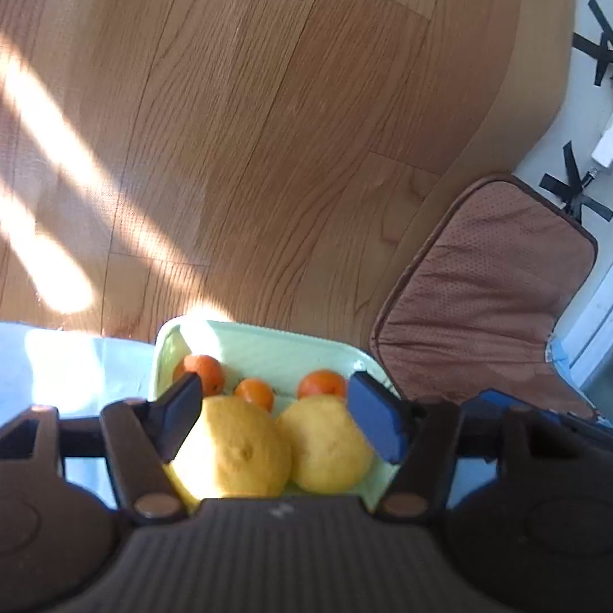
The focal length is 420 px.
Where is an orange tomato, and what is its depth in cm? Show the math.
Pixel: (260, 390)
Opposite edges: (239, 383), (274, 400)
Size in pixels = √((274 − 239)² + (400 − 383)²) = 39 px
Actual size ≈ 2.7 cm
Distance from the camera = focal length × actual size / size in pixels = 420 × 2.7 / 39 = 29.1 cm
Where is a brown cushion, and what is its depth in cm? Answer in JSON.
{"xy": [469, 317], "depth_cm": 48.2}
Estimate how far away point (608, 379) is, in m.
0.584
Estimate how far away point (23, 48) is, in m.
0.214
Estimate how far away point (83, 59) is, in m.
0.232
